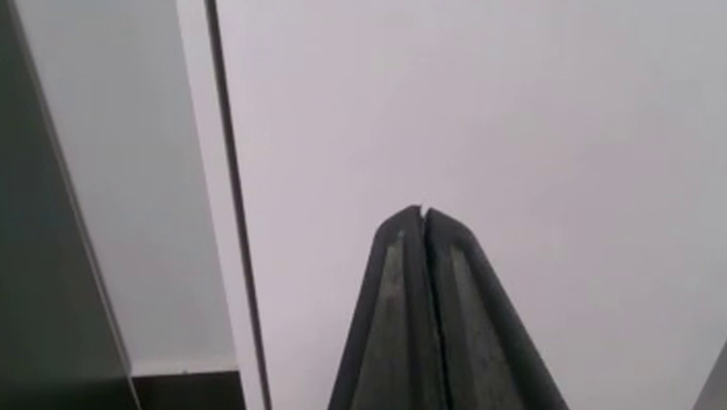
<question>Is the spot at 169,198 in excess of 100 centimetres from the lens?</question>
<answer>no</answer>
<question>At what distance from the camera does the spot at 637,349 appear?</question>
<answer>37.9 centimetres</answer>
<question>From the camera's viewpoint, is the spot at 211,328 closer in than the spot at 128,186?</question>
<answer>no</answer>
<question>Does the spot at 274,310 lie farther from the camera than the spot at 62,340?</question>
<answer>no</answer>
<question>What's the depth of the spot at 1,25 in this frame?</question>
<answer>50.0 centimetres</answer>
